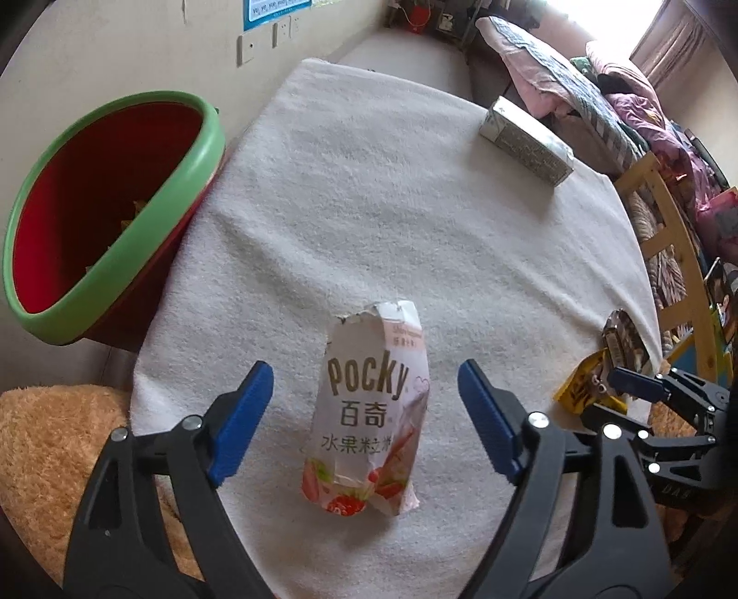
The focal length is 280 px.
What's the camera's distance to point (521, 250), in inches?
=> 8.2 in.
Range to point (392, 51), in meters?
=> Point (392, 51) sits about 1.283 m away.
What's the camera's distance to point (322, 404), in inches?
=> 4.2 in.
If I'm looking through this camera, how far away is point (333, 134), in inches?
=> 8.3 in.
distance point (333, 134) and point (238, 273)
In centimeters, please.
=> Just about 14.1 cm.
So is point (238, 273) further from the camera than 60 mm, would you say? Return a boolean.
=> True
